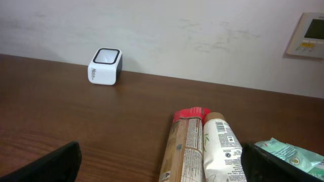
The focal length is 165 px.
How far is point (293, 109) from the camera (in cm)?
50.4
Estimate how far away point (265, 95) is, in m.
0.572
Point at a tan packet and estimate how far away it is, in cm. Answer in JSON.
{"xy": [185, 151], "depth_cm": 25.6}
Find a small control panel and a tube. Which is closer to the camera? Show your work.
Small control panel: pixel (309, 34), depth ≈ 48.9 cm
Tube: pixel (221, 149), depth ≈ 23.9 cm
Depths: 23.9 < 48.9
Closer to the camera: tube
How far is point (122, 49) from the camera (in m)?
0.619
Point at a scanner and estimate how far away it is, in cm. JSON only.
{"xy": [105, 66], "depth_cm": 51.8}
